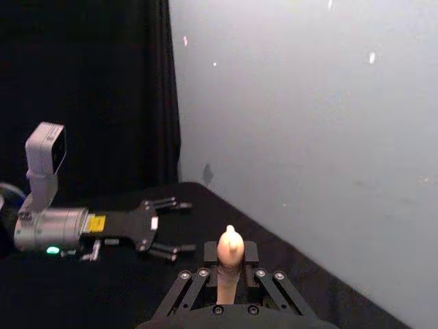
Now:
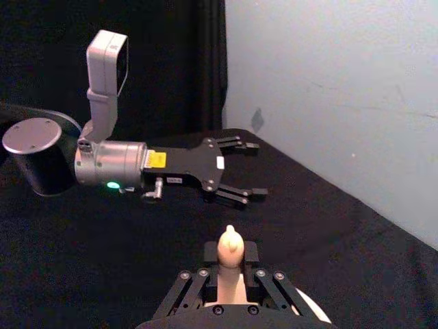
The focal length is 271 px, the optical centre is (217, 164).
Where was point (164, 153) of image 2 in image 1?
[103, 217]
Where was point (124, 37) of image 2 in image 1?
[62, 127]
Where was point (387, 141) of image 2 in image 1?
[307, 193]
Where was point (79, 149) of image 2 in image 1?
[19, 219]
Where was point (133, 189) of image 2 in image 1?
[74, 252]
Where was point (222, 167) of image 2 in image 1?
[155, 227]
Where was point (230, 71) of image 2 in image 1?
[182, 129]
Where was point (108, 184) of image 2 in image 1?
[47, 249]
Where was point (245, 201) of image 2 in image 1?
[174, 258]
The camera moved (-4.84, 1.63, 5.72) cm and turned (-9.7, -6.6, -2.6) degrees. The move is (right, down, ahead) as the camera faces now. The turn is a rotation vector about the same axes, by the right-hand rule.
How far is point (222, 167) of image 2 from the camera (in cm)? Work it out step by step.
Match in image 1: (155, 227)
Lens distortion: small
Corrected for the turn = (155, 227) rotated by (9.7, 6.6, 2.6) degrees = (187, 177)
Shift in x = 187 - 222 = -35 px
Pixels from centre = 187 - 217 = -30 px
Depth = (focal length * move right - pixels from centre * move ahead) / shift = (271 * (-4.84) - (-30) * 5.72) / (-35) = (-1311.64 - (-171.6)) / (-35) = -1140.04 / (-35) = 32.6 cm
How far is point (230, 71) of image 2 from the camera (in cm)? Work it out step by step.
Match in image 1: (182, 129)
Lens distortion: small
Corrected for the turn = (182, 129) rotated by (9.7, 6.6, 2.6) degrees = (215, 80)
Shift in x = 215 - 230 = -15 px
Pixels from centre = 215 - 217 = -2 px
Depth = (focal length * move right - pixels from centre * move ahead) / shift = (271 * (-4.84) - (-2) * 5.72) / (-15) = (-1311.64 - (-11.44)) / (-15) = -1300.2 / (-15) = 86.7 cm
